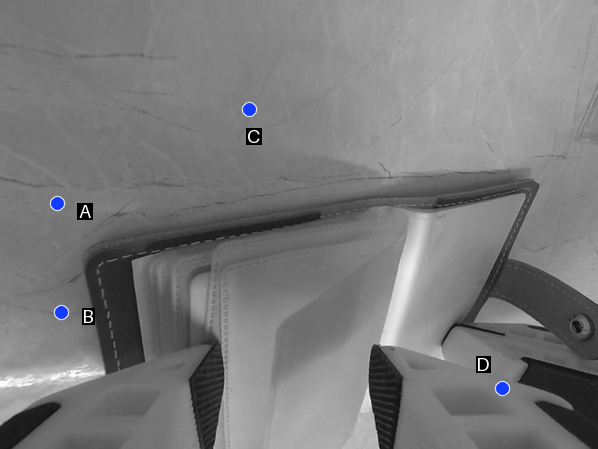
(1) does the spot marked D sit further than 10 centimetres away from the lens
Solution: No
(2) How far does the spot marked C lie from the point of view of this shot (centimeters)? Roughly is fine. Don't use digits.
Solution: Eight centimetres
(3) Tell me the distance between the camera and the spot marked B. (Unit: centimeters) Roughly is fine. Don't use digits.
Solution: Eight centimetres
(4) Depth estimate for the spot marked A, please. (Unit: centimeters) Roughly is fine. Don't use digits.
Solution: Seven centimetres
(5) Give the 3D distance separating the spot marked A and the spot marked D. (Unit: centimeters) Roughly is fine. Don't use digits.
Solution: Nine centimetres
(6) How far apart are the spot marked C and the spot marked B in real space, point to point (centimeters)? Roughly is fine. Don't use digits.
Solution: Six centimetres
